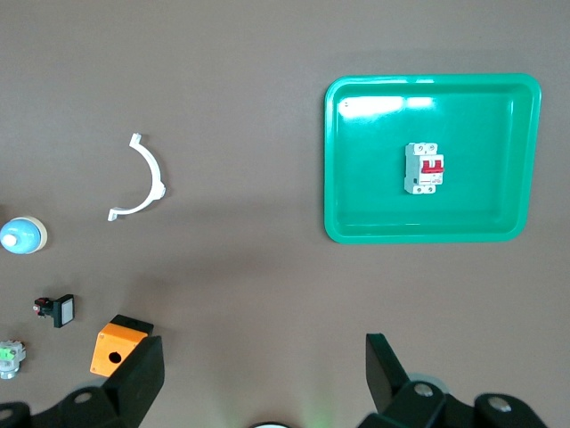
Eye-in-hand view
| deeper of the spot at [488, 80] and the spot at [342, 303] | the spot at [342, 303] |
| viewer distance to the spot at [372, 364] | 0.135 m |
| camera depth of the spot at [194, 325] | 0.630 m |
